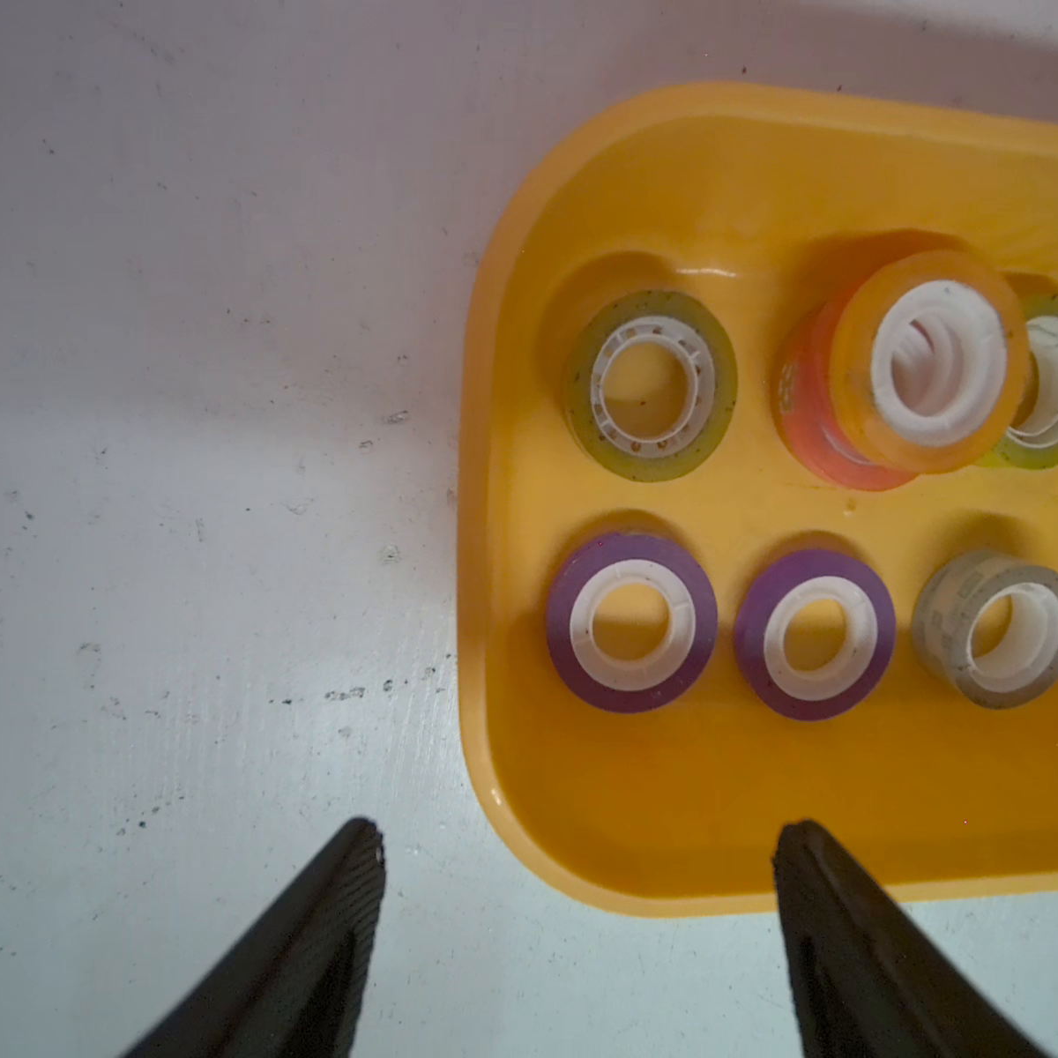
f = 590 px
**How wide is the slim purple roll at 612,548 from the gripper's point of view?**
Roughly 5.5 cm

**Could you estimate how far the slim purple roll at 612,548 is from the camera?**
Roughly 18.0 cm

